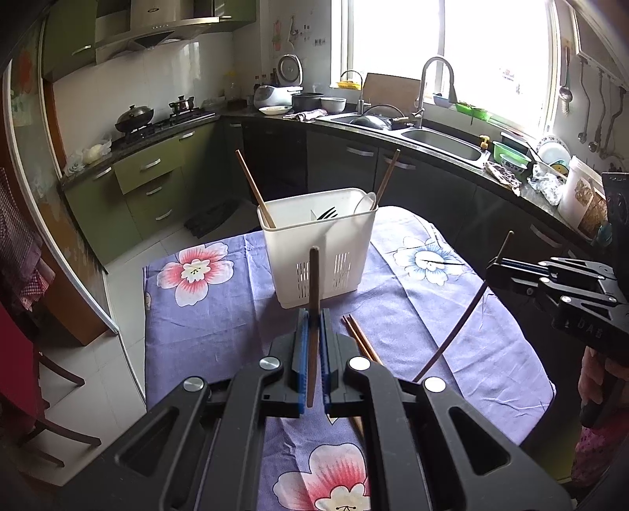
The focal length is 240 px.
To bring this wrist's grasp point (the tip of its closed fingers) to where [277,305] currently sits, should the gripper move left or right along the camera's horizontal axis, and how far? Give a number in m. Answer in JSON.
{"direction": "left", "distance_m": 0.054}

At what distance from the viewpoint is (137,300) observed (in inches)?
48.67

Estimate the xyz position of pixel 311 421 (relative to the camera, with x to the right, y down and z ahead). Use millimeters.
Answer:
(-1, 198, 243)

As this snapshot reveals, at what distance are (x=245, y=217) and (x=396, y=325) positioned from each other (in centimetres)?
168.9

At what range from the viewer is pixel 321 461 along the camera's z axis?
0.20m

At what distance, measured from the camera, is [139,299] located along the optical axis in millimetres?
1241

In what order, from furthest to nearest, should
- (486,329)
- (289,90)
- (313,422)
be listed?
(289,90) → (486,329) → (313,422)

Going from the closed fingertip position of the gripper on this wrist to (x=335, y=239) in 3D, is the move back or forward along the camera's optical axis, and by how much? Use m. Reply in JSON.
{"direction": "forward", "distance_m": 0.167}

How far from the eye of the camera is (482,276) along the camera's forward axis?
0.78 m

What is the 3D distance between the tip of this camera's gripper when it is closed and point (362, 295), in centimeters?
27.1

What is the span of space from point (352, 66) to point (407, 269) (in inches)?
64.49

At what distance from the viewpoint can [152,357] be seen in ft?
0.97

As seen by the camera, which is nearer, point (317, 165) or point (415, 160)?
point (415, 160)

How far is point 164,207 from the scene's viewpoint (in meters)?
1.53

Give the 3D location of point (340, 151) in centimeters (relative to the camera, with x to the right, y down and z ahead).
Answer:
(12.3, -46.9, 99.5)

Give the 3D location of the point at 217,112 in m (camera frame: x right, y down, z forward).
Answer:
(-0.765, -1.173, 1.590)

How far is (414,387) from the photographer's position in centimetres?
7.1

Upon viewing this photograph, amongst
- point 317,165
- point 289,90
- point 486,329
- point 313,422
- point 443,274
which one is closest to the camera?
point 313,422

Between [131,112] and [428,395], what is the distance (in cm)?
196.1

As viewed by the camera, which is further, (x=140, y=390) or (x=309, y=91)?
(x=309, y=91)

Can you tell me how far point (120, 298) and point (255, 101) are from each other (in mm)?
1614

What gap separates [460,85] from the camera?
2.994 feet

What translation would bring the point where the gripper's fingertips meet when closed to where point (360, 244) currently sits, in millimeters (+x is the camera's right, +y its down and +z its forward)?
(64, -52, 189)

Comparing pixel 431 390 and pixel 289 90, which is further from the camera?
pixel 289 90

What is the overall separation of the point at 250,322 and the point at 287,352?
0.28 m

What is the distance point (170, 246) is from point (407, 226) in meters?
1.69

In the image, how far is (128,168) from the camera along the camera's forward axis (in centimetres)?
109.8
